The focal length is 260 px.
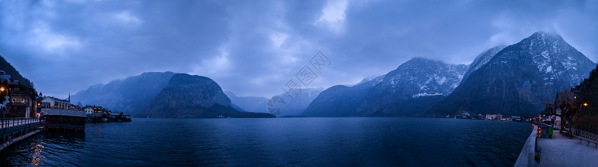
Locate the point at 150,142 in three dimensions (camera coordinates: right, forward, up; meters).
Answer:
(-30.49, 53.03, -12.02)

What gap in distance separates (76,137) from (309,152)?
54741 mm

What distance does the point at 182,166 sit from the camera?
29.9 m

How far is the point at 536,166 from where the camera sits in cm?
2062

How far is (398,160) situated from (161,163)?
3030cm

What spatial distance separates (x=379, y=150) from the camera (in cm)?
4366

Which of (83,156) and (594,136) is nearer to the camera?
(83,156)

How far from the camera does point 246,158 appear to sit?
35.6 meters

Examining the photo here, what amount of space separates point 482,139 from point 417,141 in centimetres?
1815

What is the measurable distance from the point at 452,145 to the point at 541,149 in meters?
20.1

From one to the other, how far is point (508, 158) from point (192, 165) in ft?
137

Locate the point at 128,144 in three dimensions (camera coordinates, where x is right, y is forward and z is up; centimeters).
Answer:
(-3203, 4847, -1141)

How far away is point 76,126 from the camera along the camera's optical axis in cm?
7100

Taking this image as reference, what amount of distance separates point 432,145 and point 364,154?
1967 centimetres

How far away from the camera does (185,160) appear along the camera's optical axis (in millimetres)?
33531

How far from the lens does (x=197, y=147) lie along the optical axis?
45.3 m

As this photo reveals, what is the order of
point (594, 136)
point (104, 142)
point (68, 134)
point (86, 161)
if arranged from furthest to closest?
point (68, 134)
point (104, 142)
point (594, 136)
point (86, 161)

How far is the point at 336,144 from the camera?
51.3m

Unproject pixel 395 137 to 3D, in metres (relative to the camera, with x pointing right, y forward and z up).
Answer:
(24.14, 64.75, -13.57)

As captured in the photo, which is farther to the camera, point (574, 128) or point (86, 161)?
point (574, 128)

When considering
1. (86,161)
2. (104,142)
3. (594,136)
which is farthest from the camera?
(104,142)

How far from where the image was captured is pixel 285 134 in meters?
76.2

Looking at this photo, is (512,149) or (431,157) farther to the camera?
(512,149)
